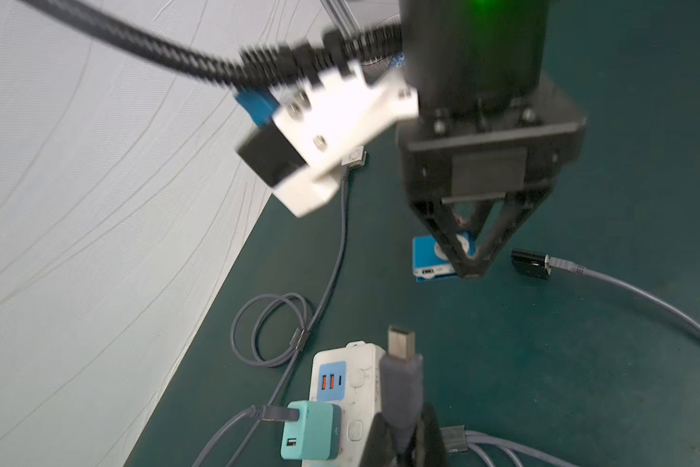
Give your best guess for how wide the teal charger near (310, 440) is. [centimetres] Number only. 4.8
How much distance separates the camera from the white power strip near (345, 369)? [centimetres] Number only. 31.5
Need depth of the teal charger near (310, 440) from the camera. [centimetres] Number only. 25.5
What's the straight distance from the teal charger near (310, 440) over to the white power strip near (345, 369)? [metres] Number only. 0.071
